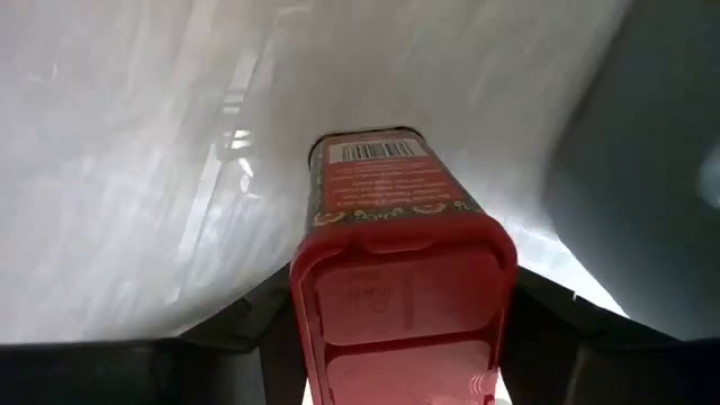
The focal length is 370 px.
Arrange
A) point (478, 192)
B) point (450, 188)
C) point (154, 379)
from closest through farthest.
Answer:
point (154, 379) → point (450, 188) → point (478, 192)

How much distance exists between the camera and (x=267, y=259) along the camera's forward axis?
0.614 ft

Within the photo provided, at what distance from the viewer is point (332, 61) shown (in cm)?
15.9

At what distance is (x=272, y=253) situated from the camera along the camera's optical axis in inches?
7.34

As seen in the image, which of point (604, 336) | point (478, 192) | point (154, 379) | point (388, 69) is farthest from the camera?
point (478, 192)

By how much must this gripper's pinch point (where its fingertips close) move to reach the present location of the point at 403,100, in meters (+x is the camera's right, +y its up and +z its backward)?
(0.006, 0.067, -0.060)

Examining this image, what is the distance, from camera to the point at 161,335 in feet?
0.63

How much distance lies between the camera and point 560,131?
0.18 meters

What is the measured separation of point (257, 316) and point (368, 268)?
2.2 centimetres

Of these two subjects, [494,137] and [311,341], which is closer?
[311,341]

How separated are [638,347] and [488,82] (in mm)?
147

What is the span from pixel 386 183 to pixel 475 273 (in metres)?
0.03

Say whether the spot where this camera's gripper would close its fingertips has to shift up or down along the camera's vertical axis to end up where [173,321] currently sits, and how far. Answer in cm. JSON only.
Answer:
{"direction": "down", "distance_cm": 4.3}

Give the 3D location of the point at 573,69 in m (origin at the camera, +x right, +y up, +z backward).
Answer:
(0.100, 0.066, -0.176)

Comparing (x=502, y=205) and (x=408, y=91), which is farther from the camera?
(x=502, y=205)

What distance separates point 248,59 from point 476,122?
0.11m

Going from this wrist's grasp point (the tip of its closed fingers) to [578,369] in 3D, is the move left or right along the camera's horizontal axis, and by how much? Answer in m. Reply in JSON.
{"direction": "right", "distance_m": 0.025}

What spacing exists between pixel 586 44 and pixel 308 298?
18.1 cm

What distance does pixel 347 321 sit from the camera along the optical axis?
0.07 meters

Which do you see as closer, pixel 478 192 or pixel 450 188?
pixel 450 188

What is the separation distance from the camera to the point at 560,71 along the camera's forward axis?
0.574 ft

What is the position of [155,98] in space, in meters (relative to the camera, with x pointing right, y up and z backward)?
(-0.089, 0.045, -0.152)

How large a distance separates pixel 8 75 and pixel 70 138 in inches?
1.14

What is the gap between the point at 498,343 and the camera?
0.260 ft

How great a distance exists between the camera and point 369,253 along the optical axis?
68mm

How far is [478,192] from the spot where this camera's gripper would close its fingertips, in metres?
0.10

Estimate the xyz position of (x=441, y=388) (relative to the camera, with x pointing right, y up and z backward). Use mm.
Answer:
(17, -42, -83)
